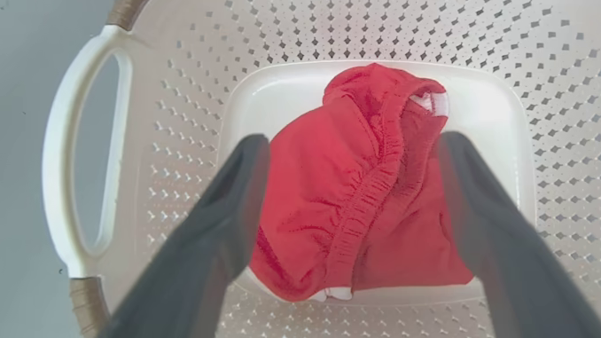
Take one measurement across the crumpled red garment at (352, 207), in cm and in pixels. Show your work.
Actual size ≈ 15.6 cm
Edges: (335, 77), (363, 289)
Size in pixels = √((363 - 335)² + (289 - 77)²) = 214 px
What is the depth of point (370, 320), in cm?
27.7
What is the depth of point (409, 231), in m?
0.29
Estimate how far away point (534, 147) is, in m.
0.34
